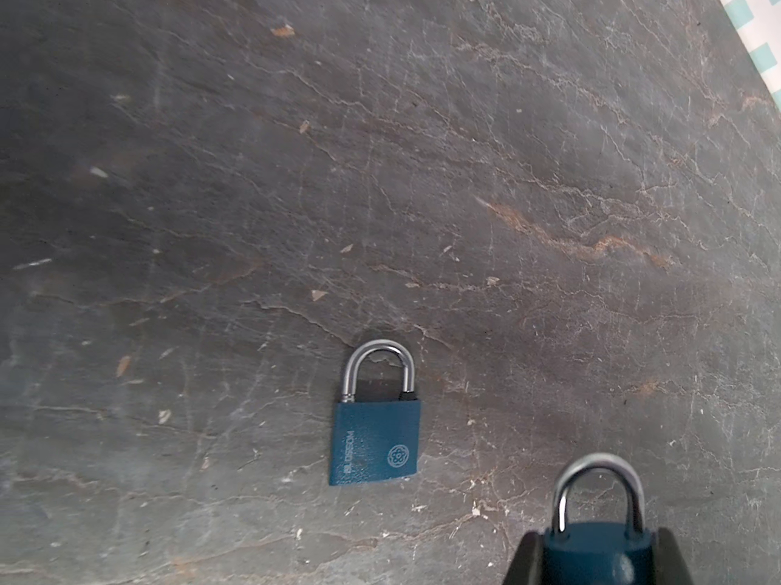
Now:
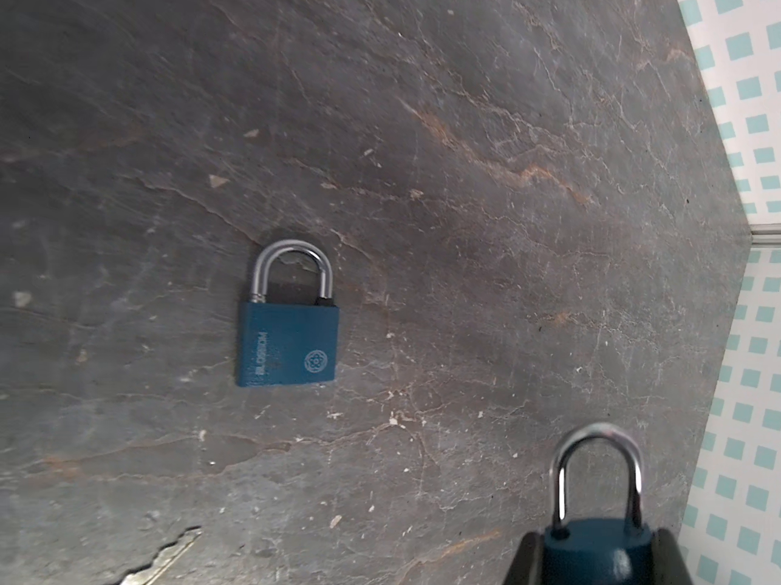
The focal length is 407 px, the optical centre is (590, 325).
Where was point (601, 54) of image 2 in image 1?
[670, 118]
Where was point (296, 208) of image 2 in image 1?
[384, 309]
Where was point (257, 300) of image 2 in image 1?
[347, 400]
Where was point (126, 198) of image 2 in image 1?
[246, 320]
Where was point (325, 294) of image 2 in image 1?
[407, 388]
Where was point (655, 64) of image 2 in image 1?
[729, 115]
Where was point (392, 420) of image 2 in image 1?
[475, 510]
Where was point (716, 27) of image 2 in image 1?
out of view
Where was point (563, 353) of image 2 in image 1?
[653, 426]
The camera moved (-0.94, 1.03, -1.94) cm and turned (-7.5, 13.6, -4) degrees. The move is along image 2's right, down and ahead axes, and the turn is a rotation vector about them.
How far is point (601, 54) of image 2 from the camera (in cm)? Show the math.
Match in image 1: (670, 118)
Lens distortion: small, but non-square pixels can throw off triangulation
Depth by eye ≈ 36.2 cm
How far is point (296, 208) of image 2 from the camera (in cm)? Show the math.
Match in image 1: (384, 309)
Lens distortion: small
With the camera's turn undone = (384, 309) rotated by (7.5, -13.6, 4) degrees = (242, 226)
Parallax in x = 242 - 296 = -54 px
Pixels from centre = 242 - 590 = -348 px
Depth = (focal length · move right - pixels from centre · move ahead) / parallax = (407 · (-0.94) - (-348) · (-1.94)) / (-54) = (-382.58 - 675.12) / (-54) = -1057.7 / (-54) = 19.6 cm
